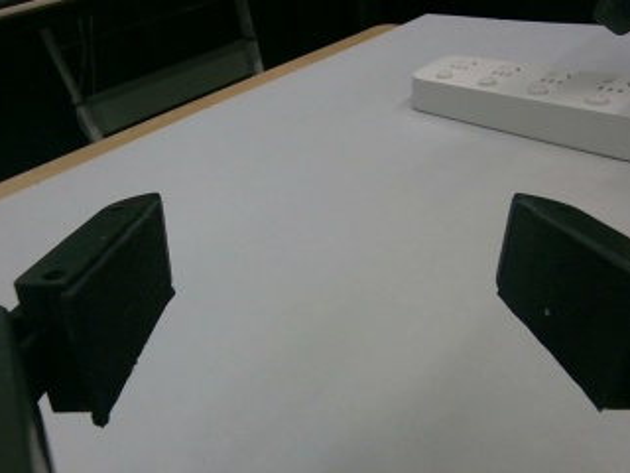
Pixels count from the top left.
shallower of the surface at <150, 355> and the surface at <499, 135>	The surface at <150, 355>.
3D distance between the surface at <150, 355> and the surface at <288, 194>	0.161 metres.
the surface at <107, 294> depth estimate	0.077 metres.
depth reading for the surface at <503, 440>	0.169 metres.
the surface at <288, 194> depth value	0.338 metres.
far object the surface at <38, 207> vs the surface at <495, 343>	The surface at <38, 207>.
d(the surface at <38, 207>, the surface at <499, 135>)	0.416 metres.
